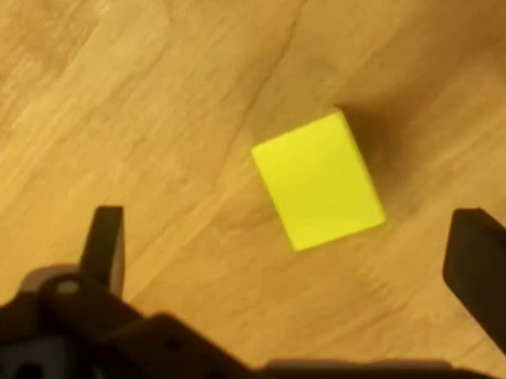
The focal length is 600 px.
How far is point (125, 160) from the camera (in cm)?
22.6
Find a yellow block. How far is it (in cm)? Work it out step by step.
Position in the image: (310, 161)
Opposite edges: (296, 129), (340, 236)
Size in pixels = √((340 − 296)² + (236 − 129)²) = 116 px
Real size ≈ 3.4 cm
Distance from the camera = focal length × real size ÷ size in pixels = 600 × 3.4 ÷ 116 = 17.6 cm
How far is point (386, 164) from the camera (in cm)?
19.5
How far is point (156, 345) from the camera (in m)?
0.09
